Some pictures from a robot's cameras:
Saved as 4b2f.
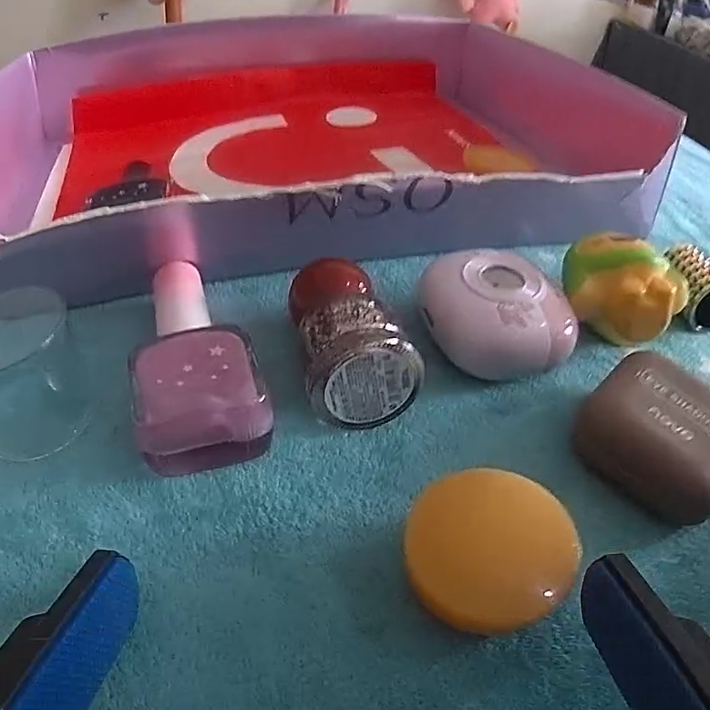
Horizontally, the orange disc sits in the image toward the right.
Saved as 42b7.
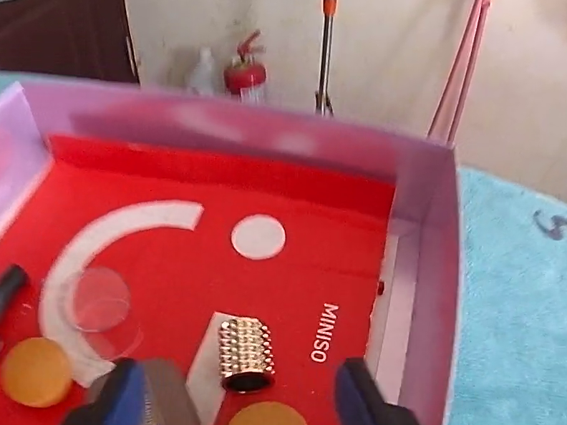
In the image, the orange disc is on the left.
